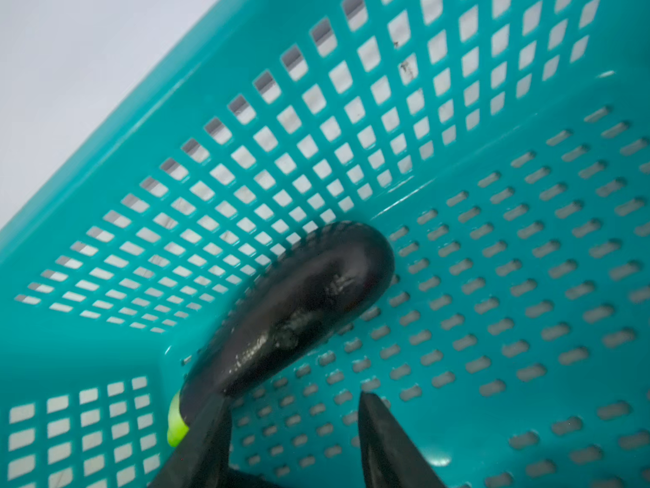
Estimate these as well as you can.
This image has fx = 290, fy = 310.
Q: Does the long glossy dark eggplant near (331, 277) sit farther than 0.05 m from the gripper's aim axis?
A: No
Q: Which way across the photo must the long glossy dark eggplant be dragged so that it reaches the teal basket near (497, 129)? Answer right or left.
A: Right
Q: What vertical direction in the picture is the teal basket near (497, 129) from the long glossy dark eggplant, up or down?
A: Up
